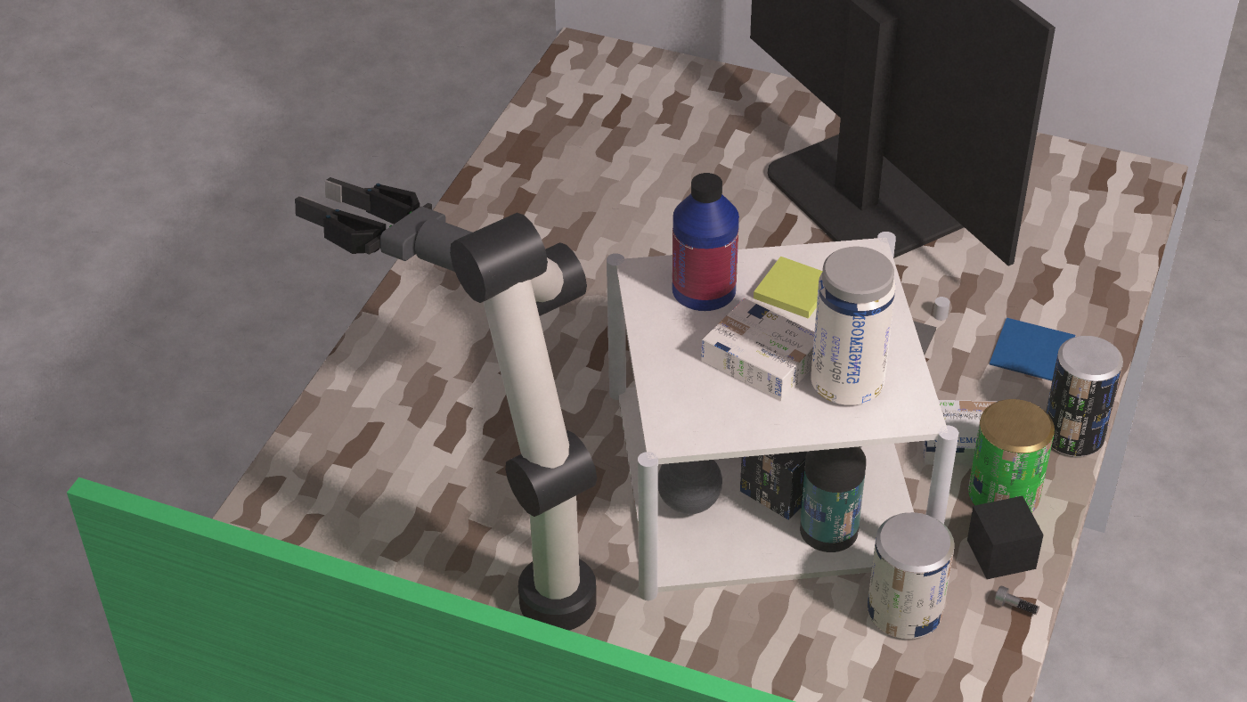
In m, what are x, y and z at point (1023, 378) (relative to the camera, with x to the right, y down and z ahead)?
(0.442, 0.030, 2.133)

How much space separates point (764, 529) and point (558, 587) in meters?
0.237

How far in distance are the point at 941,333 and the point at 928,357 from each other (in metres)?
0.043

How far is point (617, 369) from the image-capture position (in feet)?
6.831

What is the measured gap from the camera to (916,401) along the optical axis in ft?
6.020

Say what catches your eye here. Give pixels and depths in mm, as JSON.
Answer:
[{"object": "can", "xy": [1011, 453], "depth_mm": 1912}, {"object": "ball", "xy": [689, 485], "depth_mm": 1940}]

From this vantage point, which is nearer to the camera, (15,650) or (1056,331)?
(1056,331)

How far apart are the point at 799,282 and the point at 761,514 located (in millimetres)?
243

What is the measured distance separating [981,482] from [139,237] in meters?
1.894

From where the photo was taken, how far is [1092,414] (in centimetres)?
199.9

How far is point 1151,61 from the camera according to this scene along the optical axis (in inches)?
91.21

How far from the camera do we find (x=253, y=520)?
1.996 m

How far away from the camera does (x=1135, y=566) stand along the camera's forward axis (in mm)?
2833

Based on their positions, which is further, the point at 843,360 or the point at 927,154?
the point at 927,154

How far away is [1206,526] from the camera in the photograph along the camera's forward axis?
9.467 feet

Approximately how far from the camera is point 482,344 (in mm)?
2180

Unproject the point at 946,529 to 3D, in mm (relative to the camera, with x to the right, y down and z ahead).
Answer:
(307, 170, 1835)
